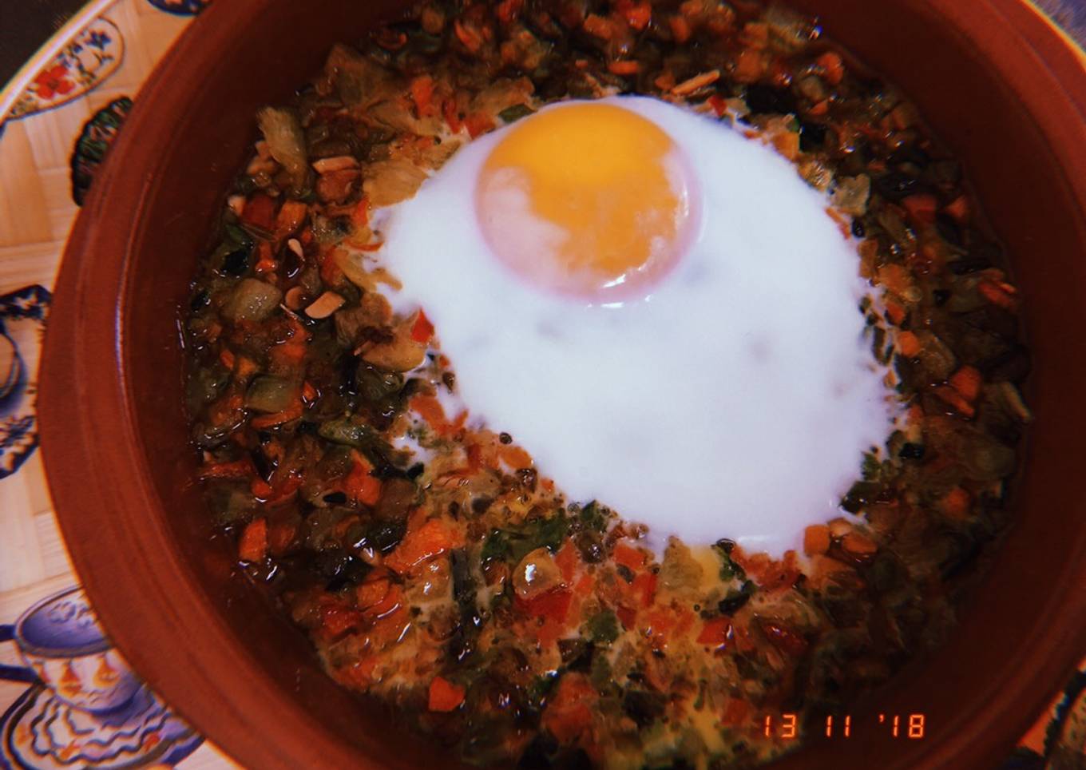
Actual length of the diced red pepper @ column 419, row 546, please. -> 13 mm
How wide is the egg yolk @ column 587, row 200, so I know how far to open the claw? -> 39 mm
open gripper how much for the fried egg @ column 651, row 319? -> 93 mm
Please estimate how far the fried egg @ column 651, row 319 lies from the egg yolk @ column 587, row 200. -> 25 mm
